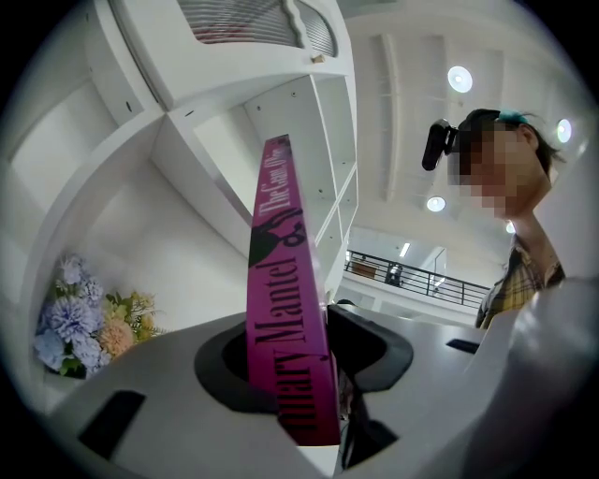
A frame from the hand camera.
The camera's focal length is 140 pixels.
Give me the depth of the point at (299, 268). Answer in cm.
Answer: 8.5 centimetres.
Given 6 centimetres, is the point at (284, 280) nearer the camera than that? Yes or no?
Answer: No.
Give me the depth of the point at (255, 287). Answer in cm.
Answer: 8.0 centimetres.
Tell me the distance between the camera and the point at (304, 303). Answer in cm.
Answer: 7.4 centimetres.
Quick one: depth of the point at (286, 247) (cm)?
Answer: 9.3 centimetres.
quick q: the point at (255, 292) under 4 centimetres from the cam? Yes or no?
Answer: No.
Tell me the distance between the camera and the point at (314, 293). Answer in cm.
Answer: 7.6 centimetres.
